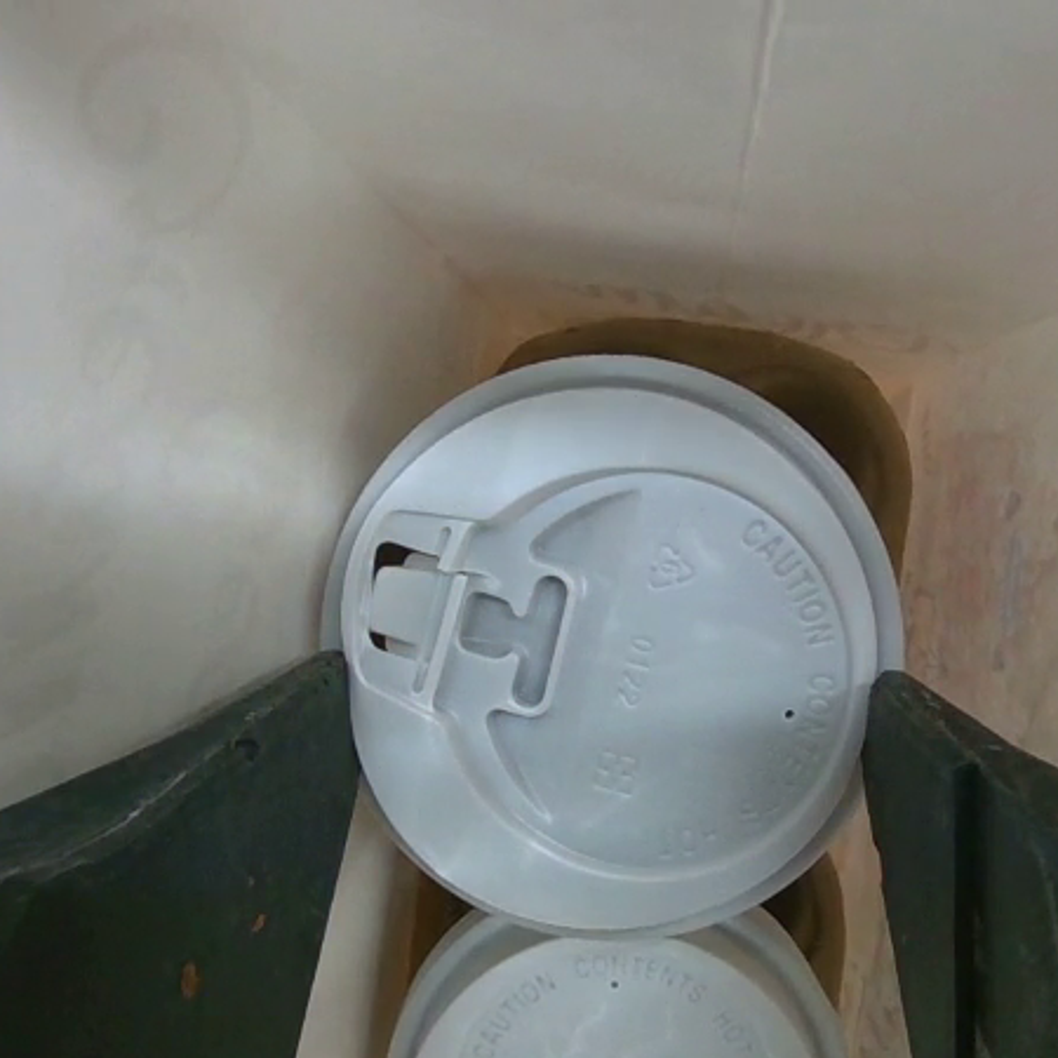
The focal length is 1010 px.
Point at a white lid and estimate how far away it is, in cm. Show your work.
Pixel: (635, 621)
Edge pixels: (540, 366), (700, 922)
Apparent size = √((700 − 540)² + (922 − 366)²) = 579 px
Actual size ≈ 8.3 cm
Distance from the camera = focal length × actual size ÷ apparent size = 1010 × 8.3 ÷ 579 = 14.5 cm
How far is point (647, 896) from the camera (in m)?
0.145
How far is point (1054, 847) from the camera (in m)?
0.079
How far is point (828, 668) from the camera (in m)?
0.145
